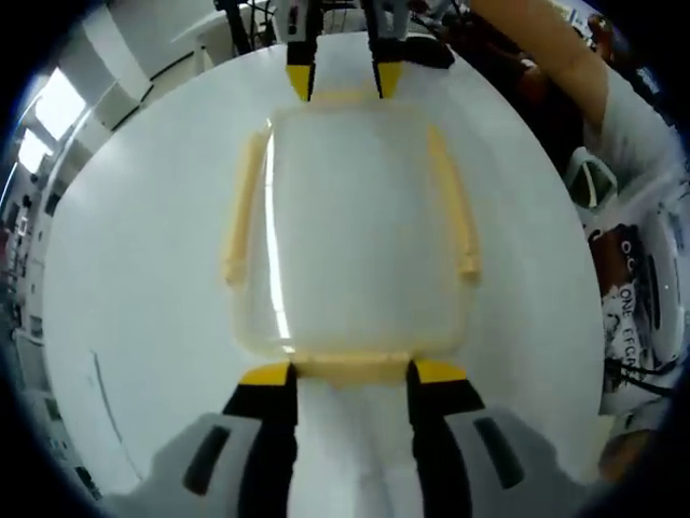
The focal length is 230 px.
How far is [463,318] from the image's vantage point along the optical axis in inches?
4.78

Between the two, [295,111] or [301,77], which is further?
[295,111]

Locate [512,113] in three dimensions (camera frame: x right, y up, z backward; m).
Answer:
(0.194, 0.172, -0.176)

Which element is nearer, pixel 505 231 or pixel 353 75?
pixel 505 231

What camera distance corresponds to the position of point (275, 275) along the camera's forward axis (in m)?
0.13

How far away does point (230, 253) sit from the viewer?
0.14 metres

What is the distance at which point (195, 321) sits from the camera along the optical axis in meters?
0.12

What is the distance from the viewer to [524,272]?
12.7 cm

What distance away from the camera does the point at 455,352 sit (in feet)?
0.38

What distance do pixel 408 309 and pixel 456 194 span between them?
8.7 centimetres

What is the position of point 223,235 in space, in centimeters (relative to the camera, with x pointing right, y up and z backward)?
(-8.7, 1.6, -14.0)

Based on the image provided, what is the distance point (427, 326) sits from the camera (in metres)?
0.12

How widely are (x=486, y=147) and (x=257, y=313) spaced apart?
223 mm

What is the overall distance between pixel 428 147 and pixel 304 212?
10.8 cm

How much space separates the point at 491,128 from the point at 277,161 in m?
0.20

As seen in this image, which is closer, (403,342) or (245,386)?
(245,386)

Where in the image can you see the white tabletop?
[129,324]

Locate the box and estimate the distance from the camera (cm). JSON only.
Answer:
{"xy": [354, 227], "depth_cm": 13.8}

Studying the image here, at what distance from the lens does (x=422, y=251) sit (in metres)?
0.13
